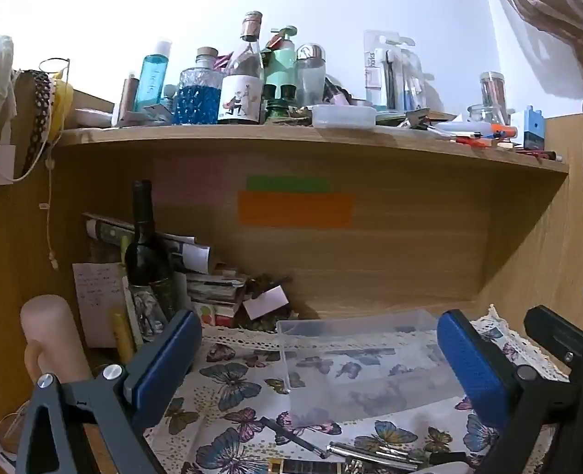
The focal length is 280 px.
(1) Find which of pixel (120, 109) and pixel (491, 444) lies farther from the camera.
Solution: pixel (120, 109)
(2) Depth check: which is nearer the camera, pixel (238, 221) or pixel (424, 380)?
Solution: pixel (424, 380)
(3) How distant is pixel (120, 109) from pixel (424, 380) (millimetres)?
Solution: 520
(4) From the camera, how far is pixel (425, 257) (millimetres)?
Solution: 521
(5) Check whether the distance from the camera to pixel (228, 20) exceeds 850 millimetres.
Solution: nope
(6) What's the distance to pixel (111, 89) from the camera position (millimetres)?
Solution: 462
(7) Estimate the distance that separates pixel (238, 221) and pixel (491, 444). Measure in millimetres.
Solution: 531
